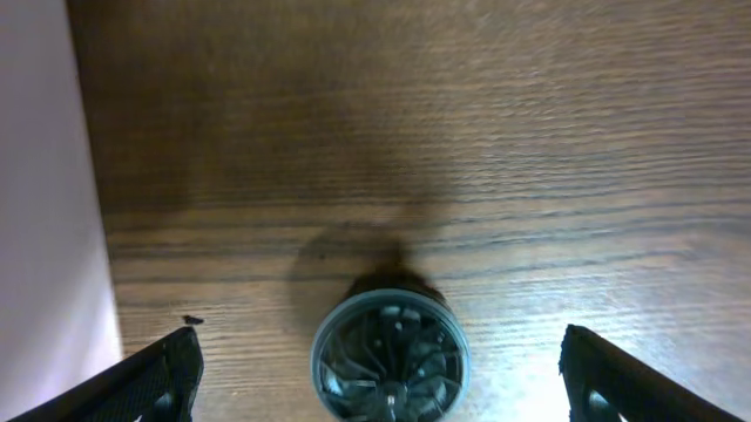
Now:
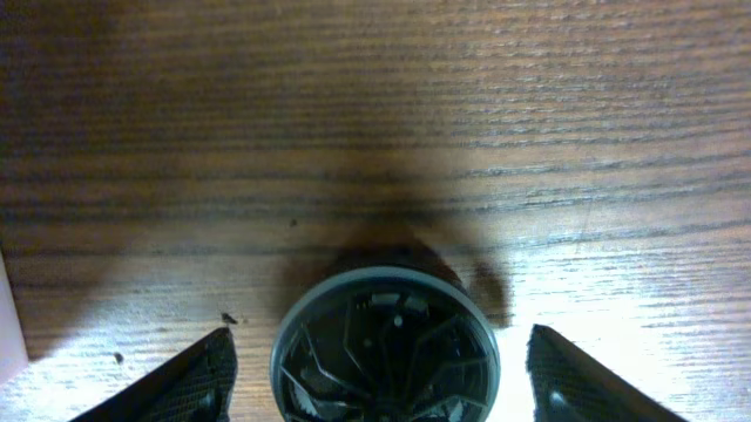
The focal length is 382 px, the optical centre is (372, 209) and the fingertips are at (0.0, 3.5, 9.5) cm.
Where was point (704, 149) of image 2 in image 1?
[616, 202]
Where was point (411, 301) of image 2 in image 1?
[408, 313]
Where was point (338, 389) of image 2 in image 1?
[358, 374]
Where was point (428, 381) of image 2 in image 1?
[419, 368]
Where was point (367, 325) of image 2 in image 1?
[378, 330]
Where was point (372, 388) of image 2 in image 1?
[381, 373]
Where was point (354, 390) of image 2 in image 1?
[370, 374]
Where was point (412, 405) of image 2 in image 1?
[408, 384]
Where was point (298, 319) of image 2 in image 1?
[330, 326]
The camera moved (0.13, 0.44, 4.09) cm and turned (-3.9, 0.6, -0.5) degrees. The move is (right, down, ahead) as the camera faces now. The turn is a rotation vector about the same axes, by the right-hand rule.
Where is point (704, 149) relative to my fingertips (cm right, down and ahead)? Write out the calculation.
In image 1: (616, 202)
Lens distortion: small
With the camera's turn undone = (616, 202) rotated by (3.9, -0.6, 0.5) degrees = (611, 178)
Shift in x = 611 − 704 = -93 px
Pixels from centre = 611 − 372 = 239 px
Depth = (focal length × move right − pixels from centre × move ahead) ÷ shift = (382 × 0.13 − 239 × 4.09) ÷ (-93) = (49.66 − 977.51) ÷ (-93) = -927.85 ÷ (-93) = 10.0 cm
Right of the camera = (x − centre x) × depth ÷ focal length = (704 − 372) × 10.0 ÷ 382 = 8.7 cm
Down from the camera = (y − centre y) × depth ÷ focal length = (149 − 209) × 10.0 ÷ 382 = -1.6 cm
From the fingertips = (right, down, depth) − fingertips = (8.7, -1.6, 10.0) − (0.0, 3.5, 9.5) = (8.7, -5.1, 0.5) cm
Would the fingertips close on that exact spot? no
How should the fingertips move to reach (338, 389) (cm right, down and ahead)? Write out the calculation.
In image 1: (358, 374)
Lens distortion: small
With the camera's turn undone = (358, 374) rotated by (3.9, -0.6, 0.5) degrees = (353, 344)
Shift in y = 344 − 389 = -45 px
Pixels from centre = 344 − 209 = 135 px
Depth = (focal length × move down − pixels from centre × move ahead) ÷ shift = (382 × 0.44 − 135 × 4.09) ÷ (-45) = (168.08 − 552.15) ÷ (-45) = -384.07 ÷ (-45) = 8.5 cm
Right of the camera = (x − centre x) × depth ÷ focal length = (338 − 372) × 8.5 ÷ 382 = -0.8 cm
Down from the camera = (y − centre y) × depth ÷ focal length = (389 − 209) × 8.5 ÷ 382 = 4.0 cm
From the fingertips = (right, down, depth) − fingertips = (-0.8, 4.0, 8.5) − (0.0, 3.5, 9.5) = (-0.8, 0.5, -1.0) cm
Would the fingertips close on that exact spot? yes
